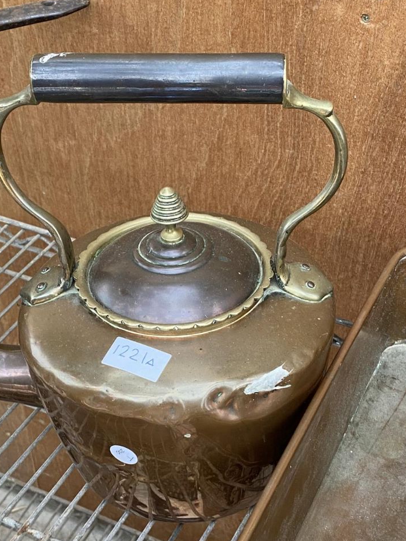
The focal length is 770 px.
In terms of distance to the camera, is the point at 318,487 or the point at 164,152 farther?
the point at 164,152

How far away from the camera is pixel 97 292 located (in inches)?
21.5

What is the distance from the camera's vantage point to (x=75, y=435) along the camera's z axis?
0.54m

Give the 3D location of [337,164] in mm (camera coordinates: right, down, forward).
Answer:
(90, -70, 527)

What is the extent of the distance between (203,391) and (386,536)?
8.8 inches

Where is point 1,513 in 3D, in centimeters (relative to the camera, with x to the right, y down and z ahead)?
(-17, 21, 65)

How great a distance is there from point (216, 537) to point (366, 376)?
485 mm

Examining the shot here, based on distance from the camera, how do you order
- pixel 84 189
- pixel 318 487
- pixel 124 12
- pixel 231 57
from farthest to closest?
1. pixel 84 189
2. pixel 124 12
3. pixel 318 487
4. pixel 231 57

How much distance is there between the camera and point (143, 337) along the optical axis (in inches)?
20.2

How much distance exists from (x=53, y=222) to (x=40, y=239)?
15.1 inches

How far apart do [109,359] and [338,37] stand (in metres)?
0.34

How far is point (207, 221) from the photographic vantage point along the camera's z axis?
0.62m

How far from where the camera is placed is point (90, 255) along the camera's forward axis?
590 millimetres

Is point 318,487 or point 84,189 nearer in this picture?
point 318,487

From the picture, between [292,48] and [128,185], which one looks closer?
[292,48]

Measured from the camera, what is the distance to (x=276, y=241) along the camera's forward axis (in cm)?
58

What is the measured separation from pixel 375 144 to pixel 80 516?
80 cm

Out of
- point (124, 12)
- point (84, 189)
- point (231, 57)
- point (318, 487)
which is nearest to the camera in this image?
point (231, 57)

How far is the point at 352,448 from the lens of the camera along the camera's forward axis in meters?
0.65

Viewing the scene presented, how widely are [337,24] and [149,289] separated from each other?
0.29 m

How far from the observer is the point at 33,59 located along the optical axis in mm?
514

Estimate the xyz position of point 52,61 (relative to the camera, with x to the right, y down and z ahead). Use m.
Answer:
(-0.10, -0.13, 0.51)

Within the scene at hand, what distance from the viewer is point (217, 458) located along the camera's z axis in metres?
0.52
